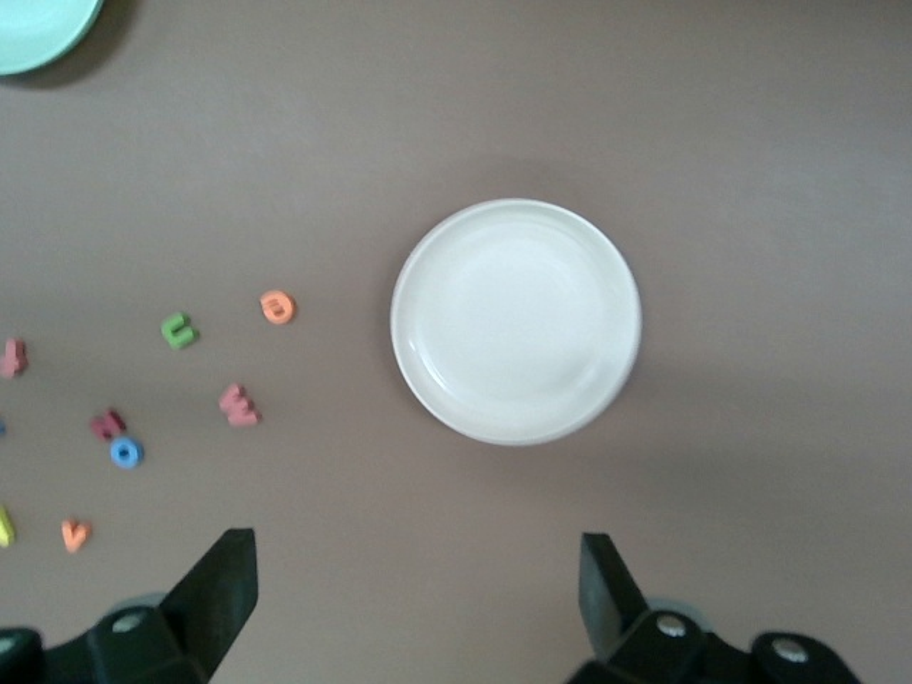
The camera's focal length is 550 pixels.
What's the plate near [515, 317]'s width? My estimate is 20.1 centimeters.
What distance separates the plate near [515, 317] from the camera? Looks like 46.2 centimeters.
